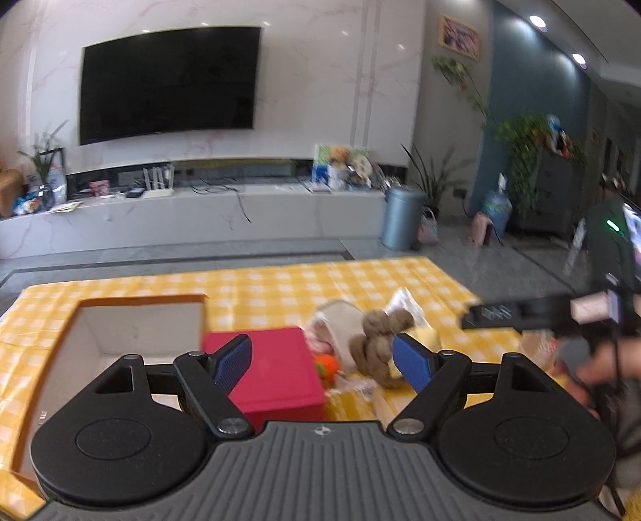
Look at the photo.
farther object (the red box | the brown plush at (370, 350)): the brown plush
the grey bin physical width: 0.223 m
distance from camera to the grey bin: 1.723 m
